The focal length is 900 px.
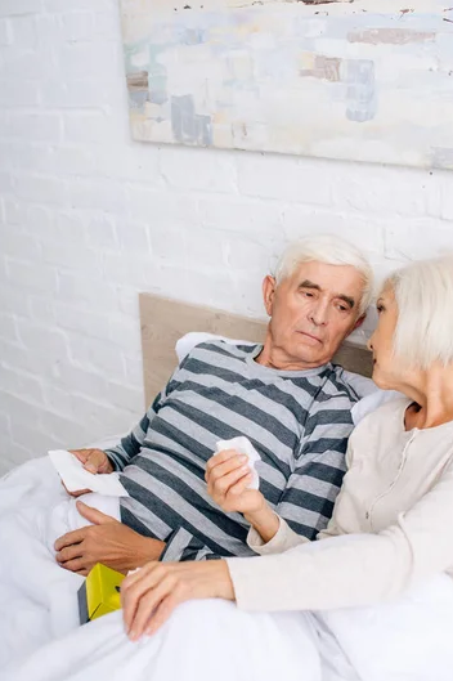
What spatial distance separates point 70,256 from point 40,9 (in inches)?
25.7

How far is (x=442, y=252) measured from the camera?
5.63 feet

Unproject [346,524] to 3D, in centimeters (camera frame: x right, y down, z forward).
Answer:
(21, 32, 157)

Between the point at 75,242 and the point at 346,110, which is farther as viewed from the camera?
the point at 75,242

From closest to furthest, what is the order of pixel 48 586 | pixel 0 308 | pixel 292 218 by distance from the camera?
1. pixel 48 586
2. pixel 292 218
3. pixel 0 308

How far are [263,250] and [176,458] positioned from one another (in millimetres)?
513

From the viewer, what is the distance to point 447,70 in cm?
158

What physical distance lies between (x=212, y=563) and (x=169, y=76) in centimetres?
119

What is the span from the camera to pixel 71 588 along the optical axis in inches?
61.4

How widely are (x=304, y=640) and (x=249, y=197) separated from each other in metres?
1.03

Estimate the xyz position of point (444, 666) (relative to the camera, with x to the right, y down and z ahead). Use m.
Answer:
(0.31, 0.47, 1.28)

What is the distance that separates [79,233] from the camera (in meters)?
2.49

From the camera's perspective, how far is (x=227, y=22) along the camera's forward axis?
190cm

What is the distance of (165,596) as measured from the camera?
1293 millimetres

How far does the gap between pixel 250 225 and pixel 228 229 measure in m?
0.07

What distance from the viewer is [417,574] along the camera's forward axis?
50.8 inches

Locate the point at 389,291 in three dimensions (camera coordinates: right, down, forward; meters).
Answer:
(0.29, -0.09, 1.58)

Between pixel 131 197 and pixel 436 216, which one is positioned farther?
pixel 131 197

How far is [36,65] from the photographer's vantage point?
2.41 meters

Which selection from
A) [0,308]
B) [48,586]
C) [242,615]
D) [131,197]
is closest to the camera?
[242,615]

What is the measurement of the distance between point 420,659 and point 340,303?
775mm

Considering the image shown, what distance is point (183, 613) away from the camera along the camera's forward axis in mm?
1272

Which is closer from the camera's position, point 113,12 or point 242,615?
point 242,615
